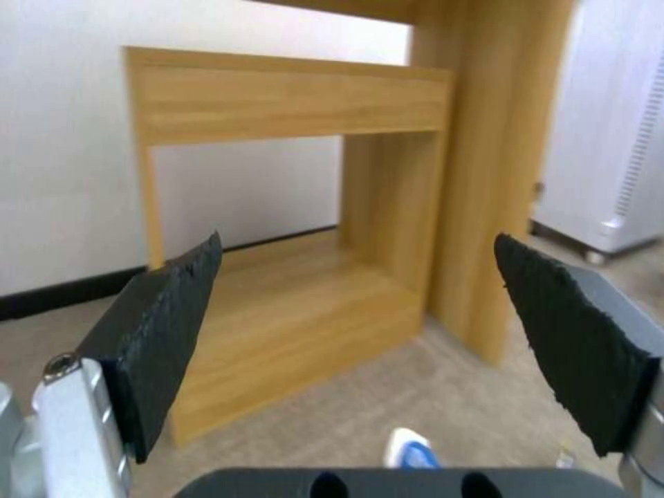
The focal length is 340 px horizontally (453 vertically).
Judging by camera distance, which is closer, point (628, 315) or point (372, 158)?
point (628, 315)

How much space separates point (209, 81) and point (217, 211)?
574 mm

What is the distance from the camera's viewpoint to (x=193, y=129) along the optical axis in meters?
0.441

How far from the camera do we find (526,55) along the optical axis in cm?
60.3

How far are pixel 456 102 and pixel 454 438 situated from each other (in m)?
0.528

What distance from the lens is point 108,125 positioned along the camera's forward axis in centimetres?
79.8

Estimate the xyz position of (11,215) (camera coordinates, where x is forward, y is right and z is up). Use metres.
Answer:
(0.741, -0.724, 0.052)

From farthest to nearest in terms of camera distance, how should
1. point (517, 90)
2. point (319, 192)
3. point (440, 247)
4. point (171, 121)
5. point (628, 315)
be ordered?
point (319, 192) → point (440, 247) → point (517, 90) → point (171, 121) → point (628, 315)

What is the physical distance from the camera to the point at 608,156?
113.7 cm

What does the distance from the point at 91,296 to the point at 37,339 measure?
0.477 feet

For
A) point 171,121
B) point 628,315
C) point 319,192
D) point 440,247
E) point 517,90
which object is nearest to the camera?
point 628,315

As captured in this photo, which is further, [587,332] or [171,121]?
[171,121]

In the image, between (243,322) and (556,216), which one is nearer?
(243,322)

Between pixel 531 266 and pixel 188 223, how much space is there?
961 millimetres

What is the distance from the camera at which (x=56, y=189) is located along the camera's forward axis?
774mm

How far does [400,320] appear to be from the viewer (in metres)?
0.789

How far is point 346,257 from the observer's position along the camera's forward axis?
37.33 inches

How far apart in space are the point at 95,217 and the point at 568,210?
1.559 metres

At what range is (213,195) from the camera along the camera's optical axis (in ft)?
3.134

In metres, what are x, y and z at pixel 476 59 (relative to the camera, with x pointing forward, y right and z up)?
(0.692, 0.295, 0.291)

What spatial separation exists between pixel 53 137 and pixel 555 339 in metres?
0.976

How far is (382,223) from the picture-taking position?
2.888 ft

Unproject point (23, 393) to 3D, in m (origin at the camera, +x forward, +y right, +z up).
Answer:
(0.627, -0.591, -0.211)
